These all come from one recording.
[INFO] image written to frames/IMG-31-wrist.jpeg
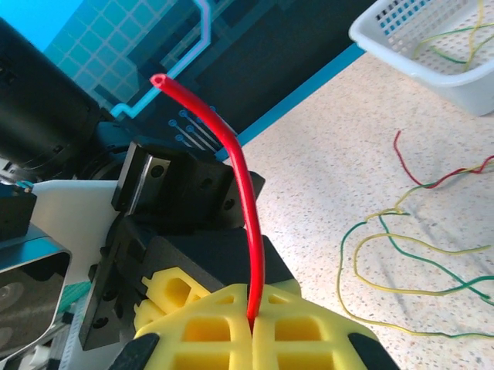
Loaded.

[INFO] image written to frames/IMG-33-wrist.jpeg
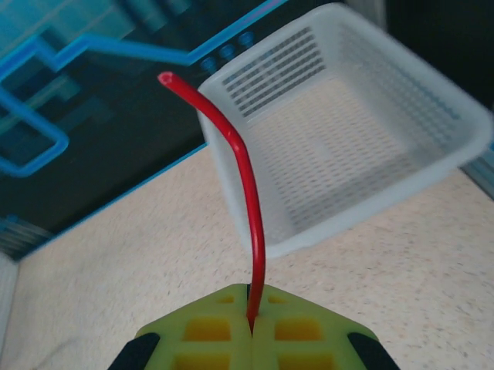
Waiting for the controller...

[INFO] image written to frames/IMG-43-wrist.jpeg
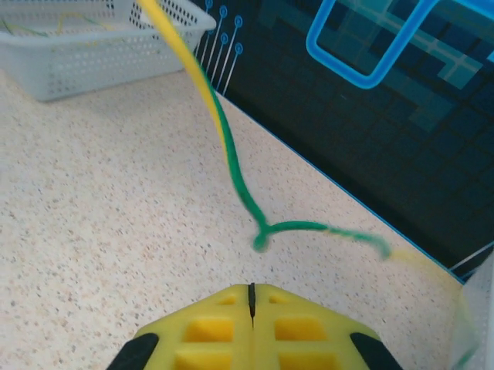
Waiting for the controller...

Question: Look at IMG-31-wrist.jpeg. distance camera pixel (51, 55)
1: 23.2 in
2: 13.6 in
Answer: 1: 23.2 in

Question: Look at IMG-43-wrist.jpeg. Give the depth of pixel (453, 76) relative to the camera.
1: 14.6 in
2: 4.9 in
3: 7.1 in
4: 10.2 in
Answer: 1: 14.6 in

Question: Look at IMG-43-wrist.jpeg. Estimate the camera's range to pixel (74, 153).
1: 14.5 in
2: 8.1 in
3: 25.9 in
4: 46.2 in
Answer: 1: 14.5 in

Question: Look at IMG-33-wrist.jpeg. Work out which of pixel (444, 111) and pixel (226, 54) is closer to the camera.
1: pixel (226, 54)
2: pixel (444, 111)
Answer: 2: pixel (444, 111)

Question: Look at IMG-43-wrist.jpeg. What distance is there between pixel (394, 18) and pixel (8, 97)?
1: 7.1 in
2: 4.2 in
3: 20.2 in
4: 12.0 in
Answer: 3: 20.2 in

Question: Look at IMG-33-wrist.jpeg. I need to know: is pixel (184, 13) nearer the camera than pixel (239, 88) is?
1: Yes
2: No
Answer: 1: Yes

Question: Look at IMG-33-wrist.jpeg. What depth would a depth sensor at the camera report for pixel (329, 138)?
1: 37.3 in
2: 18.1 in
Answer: 2: 18.1 in

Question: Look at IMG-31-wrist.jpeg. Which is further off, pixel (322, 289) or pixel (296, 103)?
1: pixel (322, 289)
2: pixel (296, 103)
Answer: 2: pixel (296, 103)

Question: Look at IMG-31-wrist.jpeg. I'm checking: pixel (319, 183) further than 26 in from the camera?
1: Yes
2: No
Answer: 2: No

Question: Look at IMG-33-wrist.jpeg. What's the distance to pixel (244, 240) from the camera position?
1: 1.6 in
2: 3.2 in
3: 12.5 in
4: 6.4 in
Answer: 3: 12.5 in

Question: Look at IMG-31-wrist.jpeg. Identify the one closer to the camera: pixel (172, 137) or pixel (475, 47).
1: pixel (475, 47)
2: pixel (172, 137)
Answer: 1: pixel (475, 47)

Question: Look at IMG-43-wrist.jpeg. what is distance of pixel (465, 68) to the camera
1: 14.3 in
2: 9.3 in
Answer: 1: 14.3 in

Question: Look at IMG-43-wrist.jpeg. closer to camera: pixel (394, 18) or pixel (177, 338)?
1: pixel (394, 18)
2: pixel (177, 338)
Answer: 2: pixel (177, 338)

